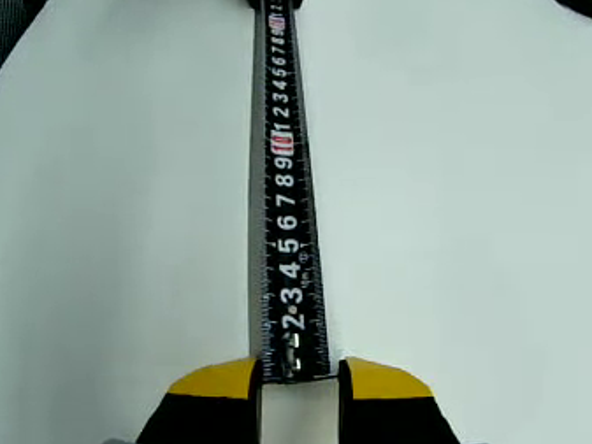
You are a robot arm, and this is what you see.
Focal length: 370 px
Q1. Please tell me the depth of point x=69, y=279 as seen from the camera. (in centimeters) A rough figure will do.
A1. 14 centimeters

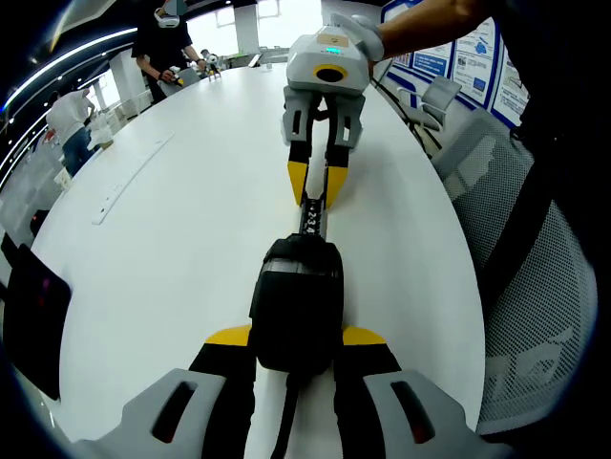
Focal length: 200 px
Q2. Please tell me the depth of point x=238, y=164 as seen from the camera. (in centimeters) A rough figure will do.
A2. 30 centimeters

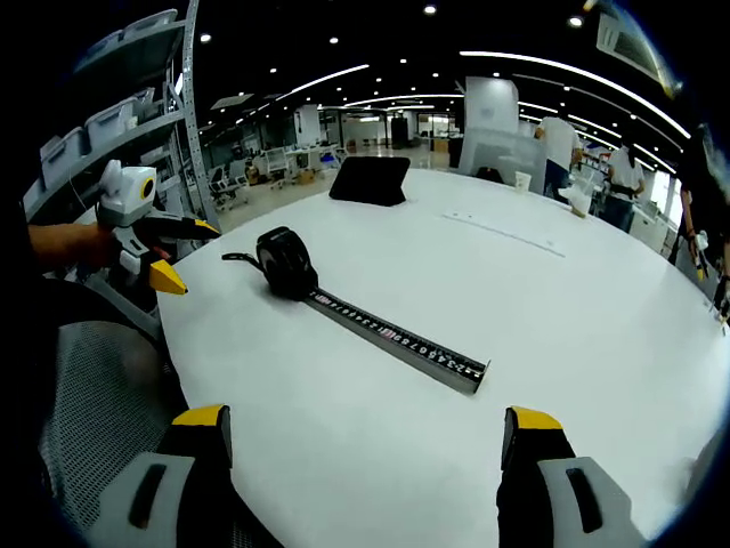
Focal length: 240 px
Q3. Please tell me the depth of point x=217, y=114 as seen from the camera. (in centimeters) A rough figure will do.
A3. 368 centimeters

